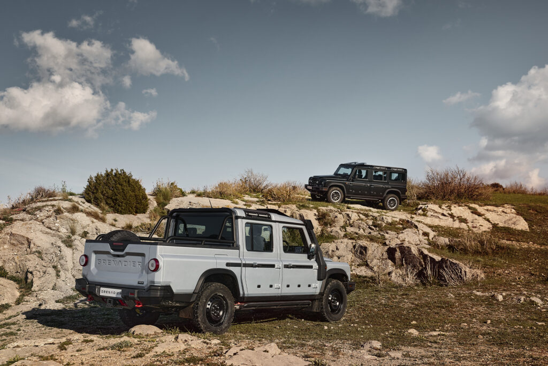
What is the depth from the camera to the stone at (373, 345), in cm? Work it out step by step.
Edges: (362, 345), (381, 345)
True size across the line of sight ≈ 31.7 cm
Size in the image = 381 - 362 = 19 px
Focal length ≈ 430 px
Distance = focal length · true size / size in the image = 430 · 31.7 / 19 = 717.4 cm
